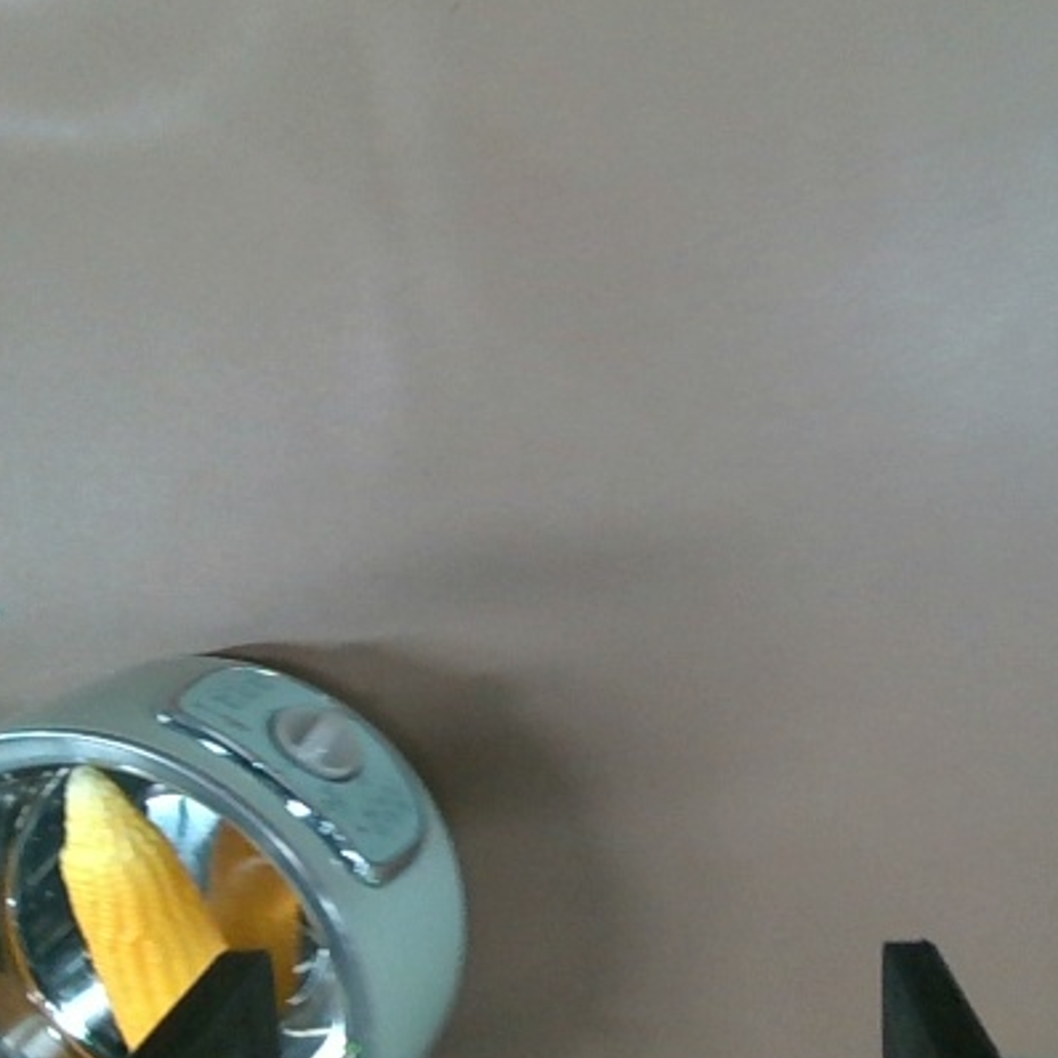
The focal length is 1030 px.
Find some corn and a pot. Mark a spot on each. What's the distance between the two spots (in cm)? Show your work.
Corn: at (144, 918), depth ≈ 39.6 cm
Pot: at (392, 929), depth ≈ 41.3 cm
Difference in the image plane ≈ 9.2 cm
Depth difference = 41.3 − 39.6 = 1.7 cm
Total distance = √(difference in the image plane² + depth difference²) = √(9.2² + 1.7²) = 9.4 cm
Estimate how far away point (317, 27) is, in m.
0.460
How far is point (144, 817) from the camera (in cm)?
40.4
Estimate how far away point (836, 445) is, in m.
0.461
